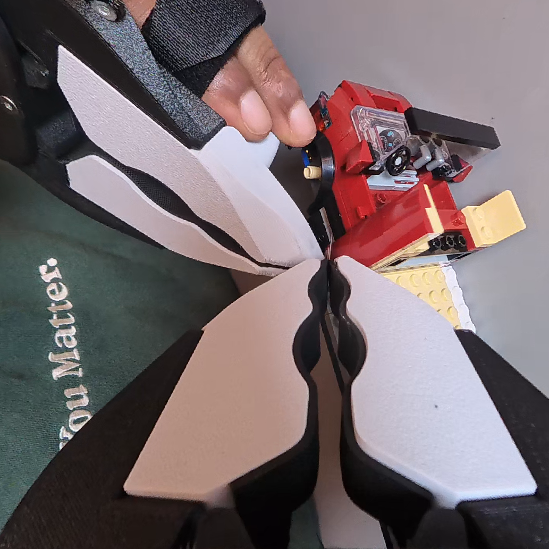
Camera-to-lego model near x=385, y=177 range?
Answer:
approximately 149 mm
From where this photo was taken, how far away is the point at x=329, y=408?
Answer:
approximately 272 mm
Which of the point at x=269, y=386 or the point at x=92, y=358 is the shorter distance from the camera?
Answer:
the point at x=269, y=386
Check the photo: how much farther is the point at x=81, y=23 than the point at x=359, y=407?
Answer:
approximately 34 mm
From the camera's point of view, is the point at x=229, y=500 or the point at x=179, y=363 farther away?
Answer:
the point at x=179, y=363
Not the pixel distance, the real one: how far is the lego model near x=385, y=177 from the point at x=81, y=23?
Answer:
approximately 96 mm
